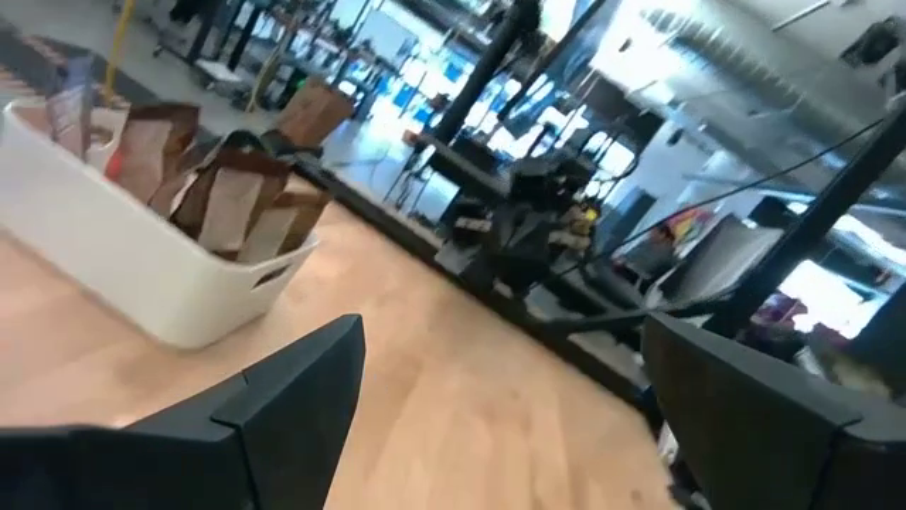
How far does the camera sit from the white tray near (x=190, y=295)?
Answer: Estimated at 29.4 centimeters.
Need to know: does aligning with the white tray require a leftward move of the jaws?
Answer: yes
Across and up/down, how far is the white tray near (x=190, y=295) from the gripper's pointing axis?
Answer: Move the gripper 18.3 centimeters left and 6.7 centimeters down.
